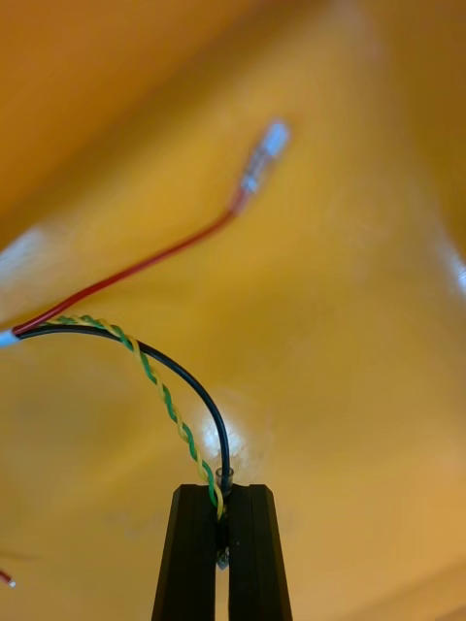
the point at (43, 301) distance to camera (centimetres) = 11
3D distance between the point at (387, 514) and the point at (43, 301) (centimetres) = 16
dist the point at (62, 111) to the point at (123, 605) (centimetres) = 19
which farther the point at (123, 605) vs the point at (40, 464) = point at (123, 605)
